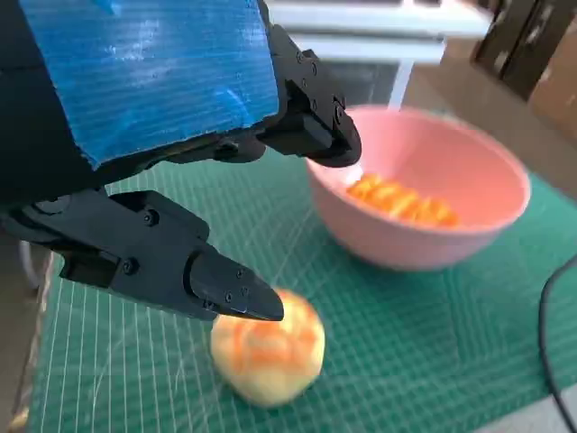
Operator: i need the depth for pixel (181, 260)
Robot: 3.7 in
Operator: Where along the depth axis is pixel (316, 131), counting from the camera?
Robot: 5.2 in
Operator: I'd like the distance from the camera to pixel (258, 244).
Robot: 13.6 in
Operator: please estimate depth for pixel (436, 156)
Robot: 15.2 in
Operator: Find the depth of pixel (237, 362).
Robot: 8.5 in
